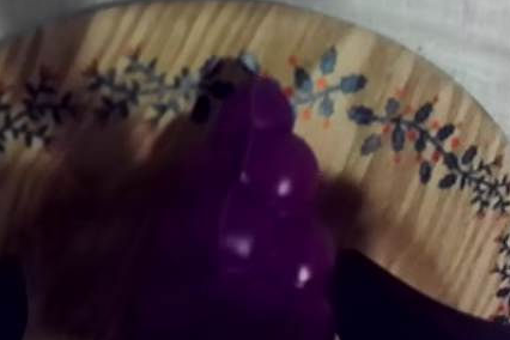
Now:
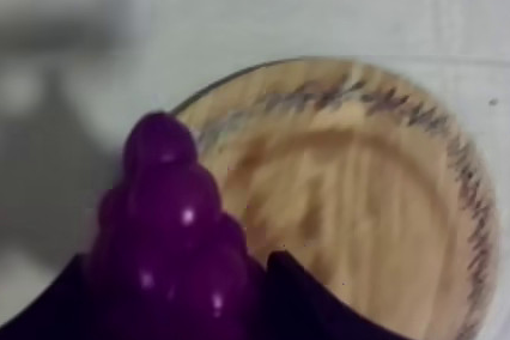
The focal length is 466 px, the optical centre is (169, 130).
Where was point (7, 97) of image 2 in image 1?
out of view
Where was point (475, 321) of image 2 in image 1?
out of view
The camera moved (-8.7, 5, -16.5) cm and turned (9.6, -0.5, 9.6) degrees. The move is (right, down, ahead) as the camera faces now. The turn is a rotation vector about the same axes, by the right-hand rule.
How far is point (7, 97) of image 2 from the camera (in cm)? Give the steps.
Same point in image 1: out of view, so can't triangulate
Depth ≈ 31.4 cm
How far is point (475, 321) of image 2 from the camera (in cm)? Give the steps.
Same point in image 1: out of view, so can't triangulate
Depth ≈ 32.8 cm
